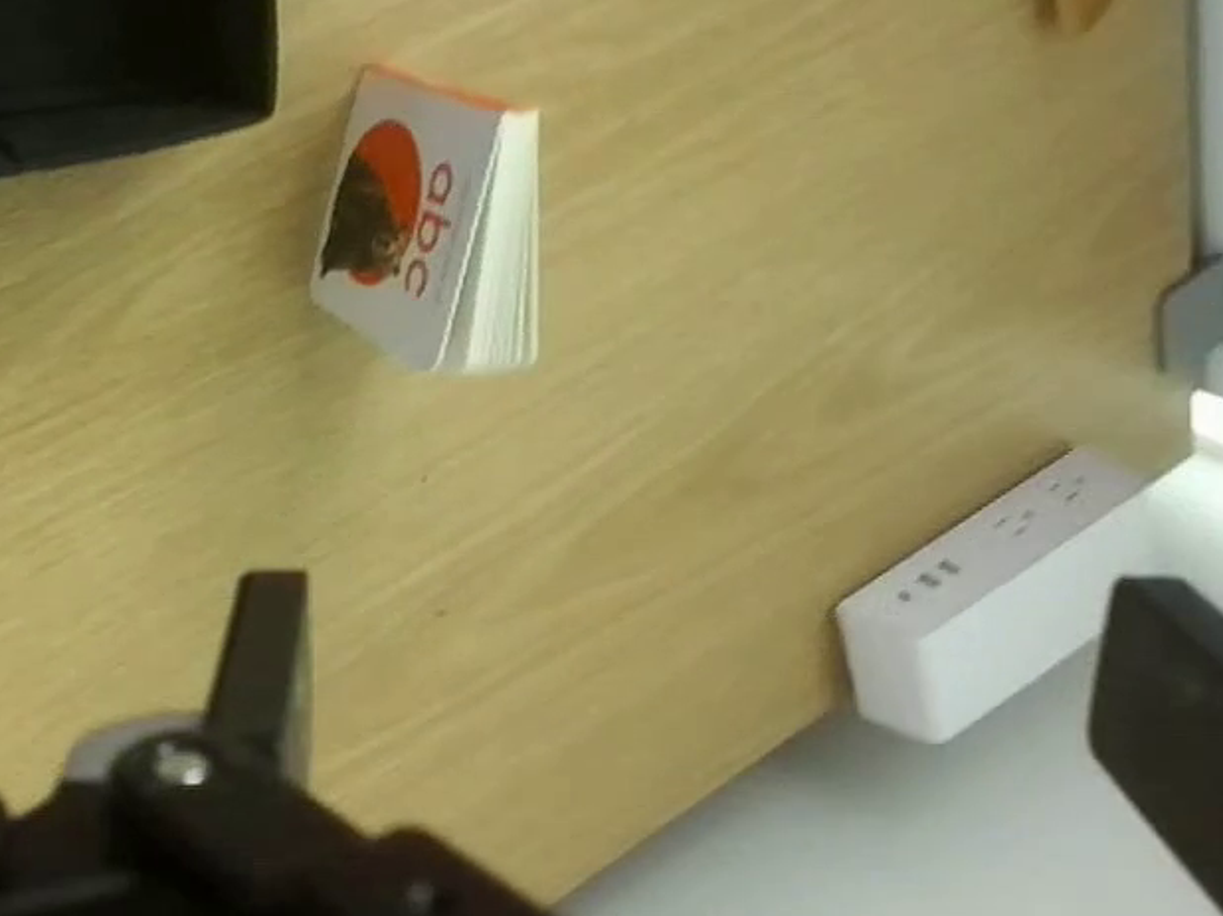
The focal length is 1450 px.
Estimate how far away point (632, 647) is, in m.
0.724
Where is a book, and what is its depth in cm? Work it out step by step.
Pixel: (430, 238)
Edges: (412, 369), (472, 96)
Apparent span = √((472 − 412)² + (369 − 96)²) = 280 px
Physical span ≈ 9.4 cm
Distance = focal length × physical span ÷ apparent span = 1450 × 9.4 ÷ 280 = 48.7 cm
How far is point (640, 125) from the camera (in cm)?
60.2
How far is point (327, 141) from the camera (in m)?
0.540
